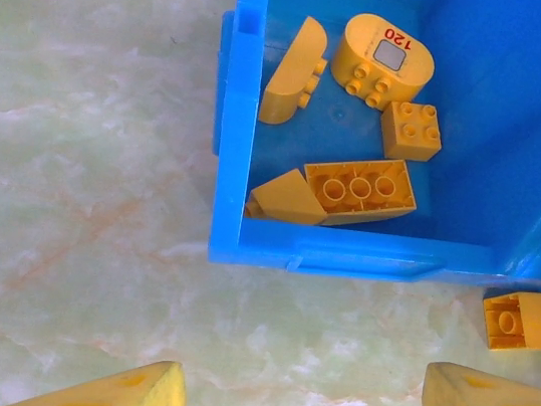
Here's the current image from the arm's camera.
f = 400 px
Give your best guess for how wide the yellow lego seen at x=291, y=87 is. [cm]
2.5 centimetres
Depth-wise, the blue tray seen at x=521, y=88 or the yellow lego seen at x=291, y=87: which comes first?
the blue tray
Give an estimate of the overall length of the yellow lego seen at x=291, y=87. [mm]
66 millimetres
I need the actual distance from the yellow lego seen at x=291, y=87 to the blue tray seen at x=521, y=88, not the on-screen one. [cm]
11.9 centimetres
